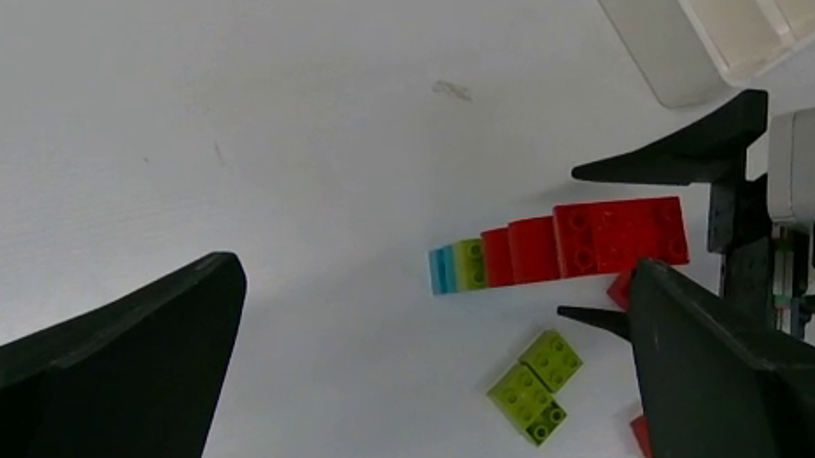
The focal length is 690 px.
Straight-line range from the fingertips to the lime green lego @ column 551, row 357: 36.0 cm.
